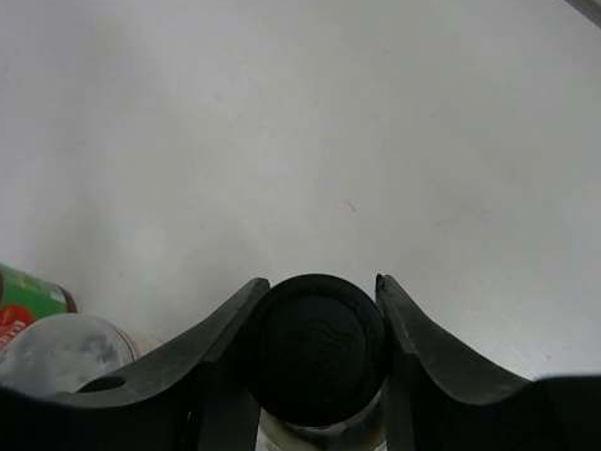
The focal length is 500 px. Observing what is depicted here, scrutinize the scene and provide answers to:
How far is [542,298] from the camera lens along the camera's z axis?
338 millimetres

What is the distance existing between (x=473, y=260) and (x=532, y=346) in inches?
2.77

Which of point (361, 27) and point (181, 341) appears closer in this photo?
point (181, 341)

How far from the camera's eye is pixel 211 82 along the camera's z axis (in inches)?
16.99

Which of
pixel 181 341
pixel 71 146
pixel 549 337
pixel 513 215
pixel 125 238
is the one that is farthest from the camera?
pixel 71 146

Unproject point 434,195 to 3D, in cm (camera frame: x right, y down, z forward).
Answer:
(10.2, -2.3, 37.4)

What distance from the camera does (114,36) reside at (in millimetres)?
462

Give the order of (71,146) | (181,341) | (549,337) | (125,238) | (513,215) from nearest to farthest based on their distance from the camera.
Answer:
(181,341), (549,337), (513,215), (125,238), (71,146)

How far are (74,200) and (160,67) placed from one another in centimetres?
13.5

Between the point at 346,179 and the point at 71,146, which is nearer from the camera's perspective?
the point at 346,179

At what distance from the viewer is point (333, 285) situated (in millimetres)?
117

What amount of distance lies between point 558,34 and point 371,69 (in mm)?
166

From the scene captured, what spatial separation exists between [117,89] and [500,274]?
34.9cm

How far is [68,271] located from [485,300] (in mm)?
305

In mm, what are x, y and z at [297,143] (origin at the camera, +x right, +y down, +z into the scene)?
(-2, -65, 402)

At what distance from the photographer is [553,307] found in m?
0.335

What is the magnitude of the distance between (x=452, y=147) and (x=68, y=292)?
0.309m

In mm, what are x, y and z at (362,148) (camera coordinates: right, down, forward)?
(49, -61, 394)

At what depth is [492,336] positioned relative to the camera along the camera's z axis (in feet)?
1.094

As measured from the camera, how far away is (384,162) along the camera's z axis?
388mm

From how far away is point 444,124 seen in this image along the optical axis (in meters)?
0.393

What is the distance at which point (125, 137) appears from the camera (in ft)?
1.385

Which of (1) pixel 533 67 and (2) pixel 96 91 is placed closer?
(1) pixel 533 67
